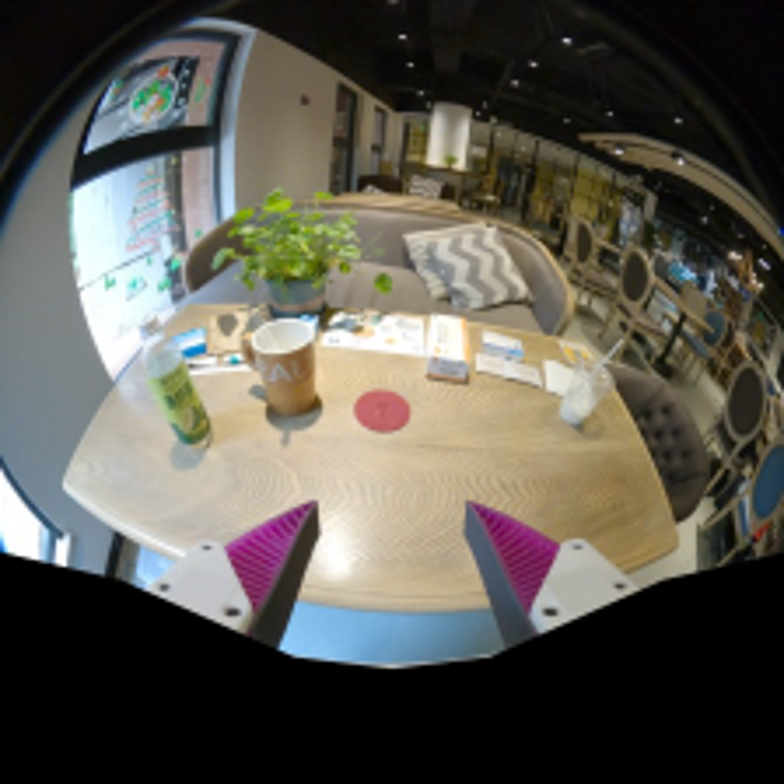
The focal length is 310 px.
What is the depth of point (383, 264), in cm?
156.9
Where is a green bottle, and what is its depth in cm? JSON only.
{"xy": [180, 400], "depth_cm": 33.1}
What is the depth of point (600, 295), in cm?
310.9
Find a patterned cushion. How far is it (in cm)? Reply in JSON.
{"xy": [460, 260], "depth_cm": 124.6}
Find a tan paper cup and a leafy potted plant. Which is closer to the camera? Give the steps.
Tan paper cup: pixel (285, 362), depth ≈ 38.6 cm
Leafy potted plant: pixel (295, 246), depth ≈ 51.0 cm
Depths: 38.6 < 51.0
Closer: tan paper cup
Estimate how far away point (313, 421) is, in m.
0.464
